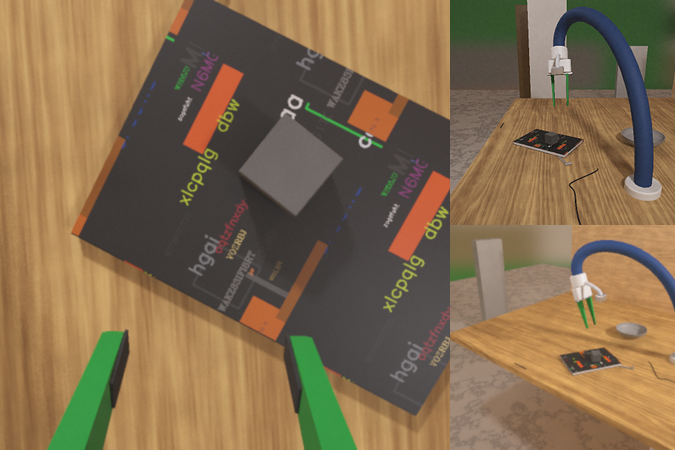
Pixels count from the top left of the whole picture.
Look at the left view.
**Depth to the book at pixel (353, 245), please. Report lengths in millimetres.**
244 mm.

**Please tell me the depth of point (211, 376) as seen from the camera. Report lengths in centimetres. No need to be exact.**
26 cm from the camera.

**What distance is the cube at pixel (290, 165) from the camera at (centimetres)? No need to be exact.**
21 cm, roughly.

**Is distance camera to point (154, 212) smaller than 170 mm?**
Nope

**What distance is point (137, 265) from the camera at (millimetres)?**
Roughly 249 mm from the viewpoint.

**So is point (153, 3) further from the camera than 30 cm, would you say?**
Nope

